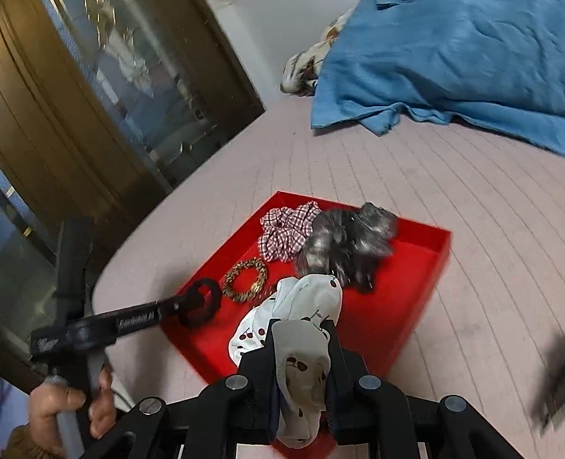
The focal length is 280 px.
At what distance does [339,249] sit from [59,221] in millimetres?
963

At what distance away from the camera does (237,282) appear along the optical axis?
1.092 ft

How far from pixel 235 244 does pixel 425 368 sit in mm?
261

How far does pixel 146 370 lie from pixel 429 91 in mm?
640

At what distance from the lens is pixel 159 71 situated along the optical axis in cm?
87.8

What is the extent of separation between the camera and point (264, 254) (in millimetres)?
323

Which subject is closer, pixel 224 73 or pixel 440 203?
pixel 440 203

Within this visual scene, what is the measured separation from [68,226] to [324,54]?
0.696 metres

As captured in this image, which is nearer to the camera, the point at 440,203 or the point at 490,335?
the point at 490,335

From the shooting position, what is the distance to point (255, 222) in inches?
14.52

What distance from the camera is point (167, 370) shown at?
0.282 metres

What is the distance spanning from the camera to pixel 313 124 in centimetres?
54.0

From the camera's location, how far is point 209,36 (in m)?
0.951

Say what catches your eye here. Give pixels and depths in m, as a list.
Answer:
- white scrunchie (298, 304): 0.131 m

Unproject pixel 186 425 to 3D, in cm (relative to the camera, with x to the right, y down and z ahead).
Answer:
(-2.7, 5.2, 5.9)

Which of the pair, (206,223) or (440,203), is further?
(206,223)

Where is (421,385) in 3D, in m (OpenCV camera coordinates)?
(0.106, 0.119, 0.173)

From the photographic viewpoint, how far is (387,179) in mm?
372
